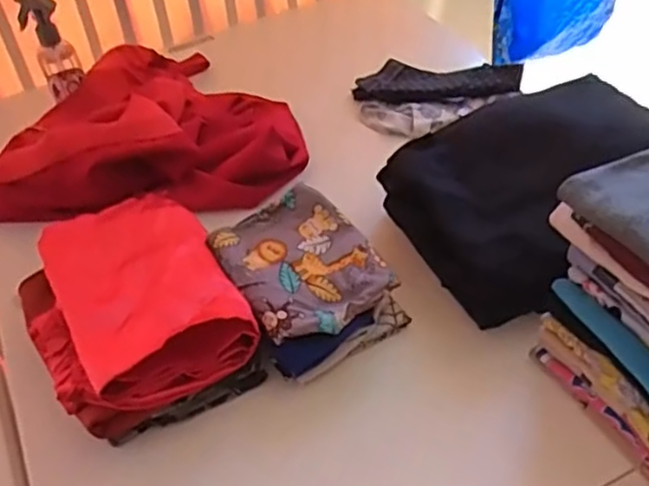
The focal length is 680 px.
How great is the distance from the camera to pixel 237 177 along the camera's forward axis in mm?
828

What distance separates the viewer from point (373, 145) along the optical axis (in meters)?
0.918

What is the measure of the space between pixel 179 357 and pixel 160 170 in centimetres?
30.0

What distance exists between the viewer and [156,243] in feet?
2.265

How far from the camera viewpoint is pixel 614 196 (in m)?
0.504

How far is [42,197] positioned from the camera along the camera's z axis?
82.1cm

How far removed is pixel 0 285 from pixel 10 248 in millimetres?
50

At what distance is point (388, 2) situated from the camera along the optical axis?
1.282 metres

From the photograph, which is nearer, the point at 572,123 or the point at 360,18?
the point at 572,123

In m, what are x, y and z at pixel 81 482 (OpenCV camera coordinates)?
(-0.222, 0.219, 0.617)

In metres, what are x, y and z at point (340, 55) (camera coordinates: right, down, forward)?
(0.030, -0.359, 1.299)

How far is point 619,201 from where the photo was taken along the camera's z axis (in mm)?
498

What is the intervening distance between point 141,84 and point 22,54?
0.234 meters

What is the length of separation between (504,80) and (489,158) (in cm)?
20.5

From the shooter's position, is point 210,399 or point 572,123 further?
point 572,123

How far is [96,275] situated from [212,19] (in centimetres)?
63.5

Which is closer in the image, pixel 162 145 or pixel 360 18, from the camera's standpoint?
pixel 162 145

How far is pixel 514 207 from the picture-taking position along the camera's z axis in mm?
679

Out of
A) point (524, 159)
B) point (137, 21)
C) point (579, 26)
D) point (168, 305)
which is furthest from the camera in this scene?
point (579, 26)

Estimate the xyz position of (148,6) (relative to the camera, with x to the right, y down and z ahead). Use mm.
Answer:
(-283, -381, 1099)

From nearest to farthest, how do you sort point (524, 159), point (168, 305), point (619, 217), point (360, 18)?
point (619, 217) → point (168, 305) → point (524, 159) → point (360, 18)

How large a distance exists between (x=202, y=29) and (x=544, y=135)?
64.4cm

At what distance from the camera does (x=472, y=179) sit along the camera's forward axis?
0.723 meters
